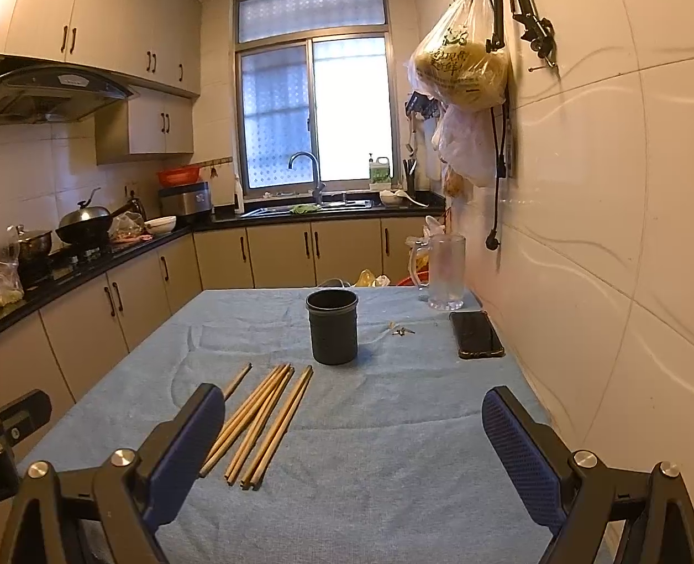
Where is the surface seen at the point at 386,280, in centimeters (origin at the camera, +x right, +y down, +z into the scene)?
(15.0, -0.5, 129.3)

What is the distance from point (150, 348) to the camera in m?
0.59

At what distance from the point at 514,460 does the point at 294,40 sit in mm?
2690

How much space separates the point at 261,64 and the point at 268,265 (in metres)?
1.59

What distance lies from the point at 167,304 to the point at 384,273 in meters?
1.17

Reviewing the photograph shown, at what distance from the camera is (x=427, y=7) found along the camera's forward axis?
4.815ft

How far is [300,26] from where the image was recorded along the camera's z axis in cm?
202.9

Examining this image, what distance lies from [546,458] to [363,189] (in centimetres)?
234.3

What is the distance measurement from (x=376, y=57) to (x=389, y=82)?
242 mm

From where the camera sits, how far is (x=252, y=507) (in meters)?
0.28

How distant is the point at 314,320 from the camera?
1.699 ft

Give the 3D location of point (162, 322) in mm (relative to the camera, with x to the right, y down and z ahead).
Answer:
(-942, 199, 1551)

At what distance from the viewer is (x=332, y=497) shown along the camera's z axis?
29.2 cm

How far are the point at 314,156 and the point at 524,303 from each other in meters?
1.93

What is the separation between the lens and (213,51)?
6.494 ft

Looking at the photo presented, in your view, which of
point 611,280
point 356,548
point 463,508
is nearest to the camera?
point 356,548

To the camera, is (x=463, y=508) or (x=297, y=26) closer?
(x=463, y=508)

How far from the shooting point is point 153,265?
1.48m

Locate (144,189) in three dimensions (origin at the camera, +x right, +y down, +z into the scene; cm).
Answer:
(-142.6, -66.1, 203.2)

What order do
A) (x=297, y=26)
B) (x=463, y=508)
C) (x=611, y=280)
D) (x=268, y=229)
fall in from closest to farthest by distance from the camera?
(x=463, y=508)
(x=611, y=280)
(x=268, y=229)
(x=297, y=26)

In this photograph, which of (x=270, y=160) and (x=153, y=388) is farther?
(x=270, y=160)

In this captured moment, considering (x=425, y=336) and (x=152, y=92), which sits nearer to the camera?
(x=425, y=336)

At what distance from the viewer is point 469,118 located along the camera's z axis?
829 mm
